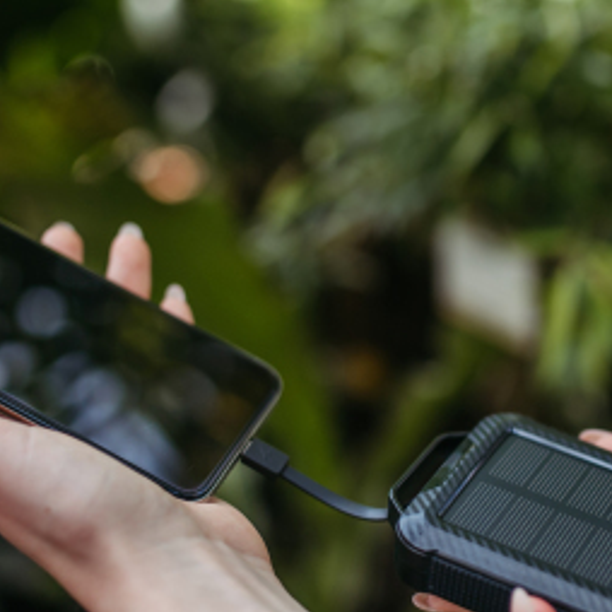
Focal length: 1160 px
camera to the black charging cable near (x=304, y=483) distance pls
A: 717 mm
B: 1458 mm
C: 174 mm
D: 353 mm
D

